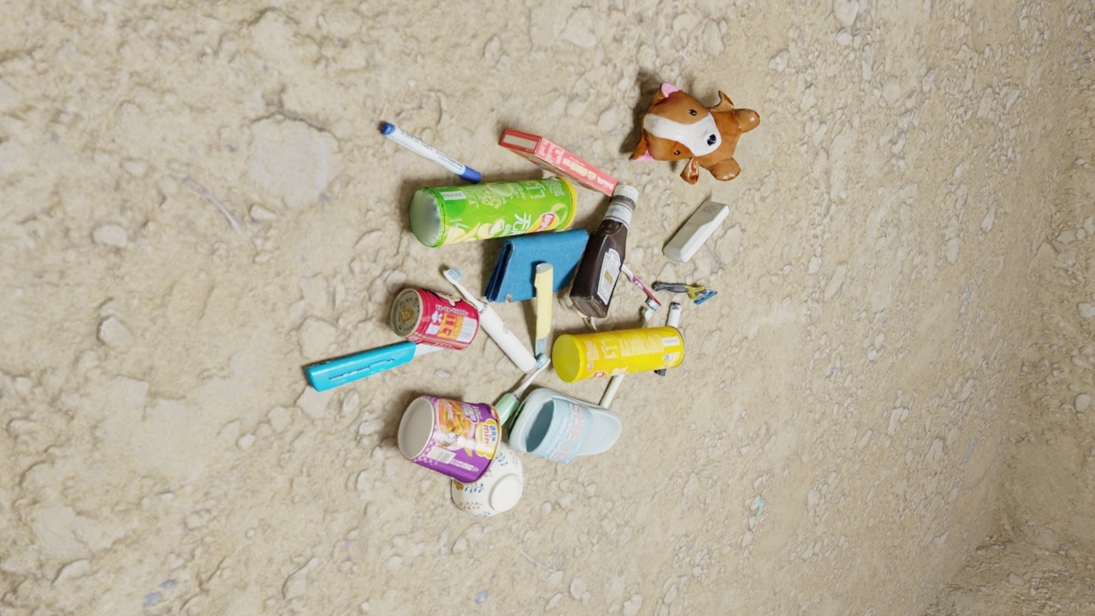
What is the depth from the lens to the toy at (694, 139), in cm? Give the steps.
Edge pixels: (640, 129), (740, 168)
Real size across the line of sight ≈ 15.7 cm
Size in pixels = √((740 - 640)² + (168 - 129)²) = 107 px
Focal length ≈ 780 px
Distance = focal length · real size / size in pixels = 780 · 15.7 / 107 = 114.4 cm
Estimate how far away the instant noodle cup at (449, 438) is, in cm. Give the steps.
Edge pixels: (397, 438), (501, 438)
Real size across the line of sight ≈ 13.4 cm
Size in pixels = 501 - 397 = 104 px
Distance = focal length · real size / size in pixels = 780 · 13.4 / 104 = 100.5 cm
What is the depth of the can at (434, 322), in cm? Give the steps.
Edge pixels: (390, 308), (477, 331)
Real size across the line of sight ≈ 11.1 cm
Size in pixels = √((477 - 390)² + (331 - 308)²) = 90 px
Distance = focal length · real size / size in pixels = 780 · 11.1 / 90 = 96.2 cm
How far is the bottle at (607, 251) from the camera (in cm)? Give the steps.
Edge pixels: (626, 184), (584, 315)
Real size across the line of sight ≈ 19.5 cm
Size in pixels = √((626 - 584)² + (315 - 184)²) = 138 px
Distance = focal length · real size / size in pixels = 780 · 19.5 / 138 = 110.2 cm
